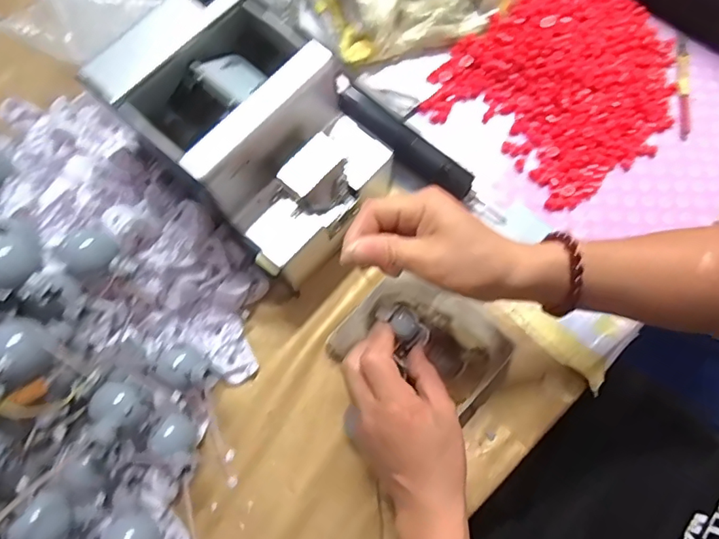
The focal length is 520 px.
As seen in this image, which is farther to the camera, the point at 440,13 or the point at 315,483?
the point at 440,13

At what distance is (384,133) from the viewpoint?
460 mm

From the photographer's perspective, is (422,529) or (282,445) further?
(282,445)

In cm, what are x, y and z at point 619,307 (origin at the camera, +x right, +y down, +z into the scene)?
(17.5, 2.6, 34.7)

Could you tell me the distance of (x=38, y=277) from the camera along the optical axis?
0.343 m

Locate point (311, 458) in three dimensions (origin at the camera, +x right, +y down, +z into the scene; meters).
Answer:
(-0.038, 0.151, 0.416)

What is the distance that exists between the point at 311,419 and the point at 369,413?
114mm

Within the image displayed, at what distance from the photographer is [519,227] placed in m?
0.467

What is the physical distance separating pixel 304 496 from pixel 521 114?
396mm

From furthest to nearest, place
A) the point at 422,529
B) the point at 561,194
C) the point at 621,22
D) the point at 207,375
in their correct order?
1. the point at 621,22
2. the point at 561,194
3. the point at 207,375
4. the point at 422,529

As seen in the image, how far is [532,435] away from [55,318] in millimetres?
362

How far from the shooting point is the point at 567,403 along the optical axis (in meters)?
0.422

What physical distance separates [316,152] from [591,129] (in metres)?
0.268

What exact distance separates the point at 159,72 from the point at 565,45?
37.0cm

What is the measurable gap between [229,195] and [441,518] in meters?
0.262

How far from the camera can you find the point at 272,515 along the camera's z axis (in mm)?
403

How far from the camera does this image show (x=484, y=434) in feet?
1.359

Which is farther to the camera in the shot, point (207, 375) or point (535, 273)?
point (207, 375)

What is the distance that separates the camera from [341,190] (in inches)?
15.70

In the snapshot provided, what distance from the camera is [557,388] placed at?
0.425 meters

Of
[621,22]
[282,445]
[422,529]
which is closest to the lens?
[422,529]

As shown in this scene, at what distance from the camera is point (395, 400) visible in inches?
12.76

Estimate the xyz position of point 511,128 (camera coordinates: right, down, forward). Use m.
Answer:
(0.147, -0.136, 0.501)
